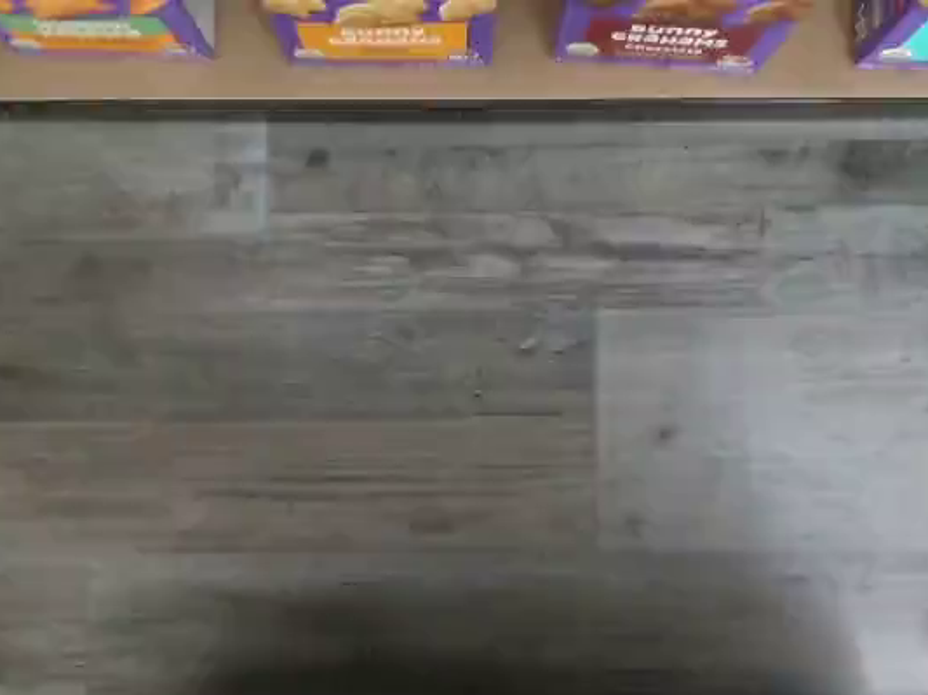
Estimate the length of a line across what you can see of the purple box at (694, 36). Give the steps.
Real size ≈ 14.0 cm
Endpoints: (556, 36), (786, 36)
Size in the image = 786 - 556 = 230 px
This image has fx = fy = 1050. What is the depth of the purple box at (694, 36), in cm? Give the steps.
Depth = focal length × real size / size in the image = 1050 × 14.0 / 230 = 63.9 cm
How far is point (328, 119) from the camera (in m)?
0.80
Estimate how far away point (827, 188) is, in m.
0.78
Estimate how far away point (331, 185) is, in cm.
79.5
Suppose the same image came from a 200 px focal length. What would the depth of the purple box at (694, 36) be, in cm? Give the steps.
Depth = focal length × real size / size in the image = 200 × 14.0 / 230 = 12.2 cm
